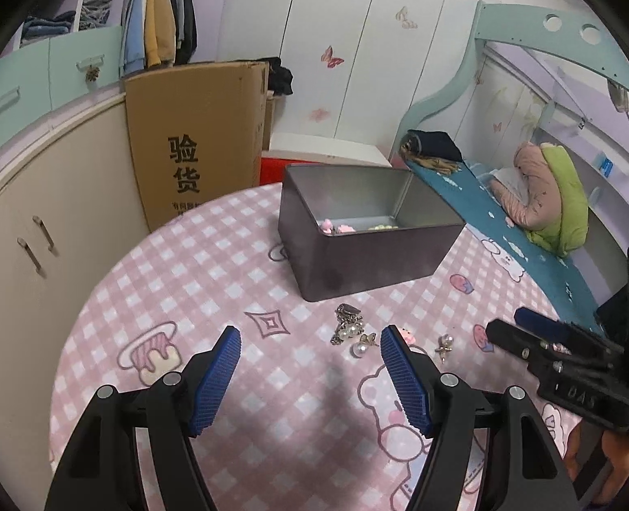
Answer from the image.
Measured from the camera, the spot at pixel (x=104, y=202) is 0.576 m away.
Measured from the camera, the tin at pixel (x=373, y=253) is 0.174 m away.
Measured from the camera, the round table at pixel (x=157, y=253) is 0.197 m away.
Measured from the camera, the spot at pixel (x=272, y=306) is 0.184 m away.
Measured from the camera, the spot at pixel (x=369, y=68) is 1.093 m away.
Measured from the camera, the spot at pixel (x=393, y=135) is 1.399 m away.
